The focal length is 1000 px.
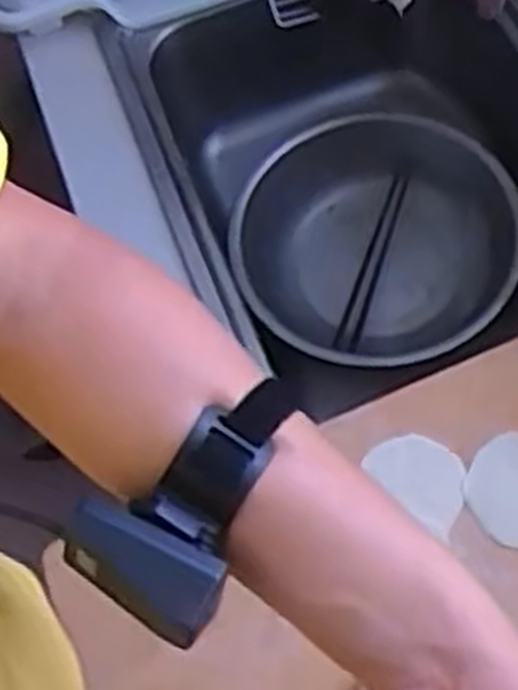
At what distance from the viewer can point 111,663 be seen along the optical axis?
771mm

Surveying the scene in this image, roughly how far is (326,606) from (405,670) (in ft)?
0.13

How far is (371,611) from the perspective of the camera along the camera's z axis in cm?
44.6

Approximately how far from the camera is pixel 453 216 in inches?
44.03

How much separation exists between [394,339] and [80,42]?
47.2cm

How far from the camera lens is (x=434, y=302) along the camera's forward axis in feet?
3.68

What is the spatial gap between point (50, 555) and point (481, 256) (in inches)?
21.82

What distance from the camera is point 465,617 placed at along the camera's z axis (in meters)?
0.44

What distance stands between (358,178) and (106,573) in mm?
789

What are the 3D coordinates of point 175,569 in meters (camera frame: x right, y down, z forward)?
(-0.032, 0.089, 0.441)

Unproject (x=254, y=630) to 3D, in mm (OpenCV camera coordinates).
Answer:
(0, 195, 759)

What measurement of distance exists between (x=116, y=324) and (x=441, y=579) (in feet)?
0.58

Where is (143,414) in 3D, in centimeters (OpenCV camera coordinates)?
(-5.0, 2.8, 46.2)

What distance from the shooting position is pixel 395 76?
1.21 m

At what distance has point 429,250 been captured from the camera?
3.712 ft

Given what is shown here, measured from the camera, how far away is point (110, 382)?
46.0cm

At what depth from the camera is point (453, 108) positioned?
118.7 centimetres

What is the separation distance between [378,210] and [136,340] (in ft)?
2.41
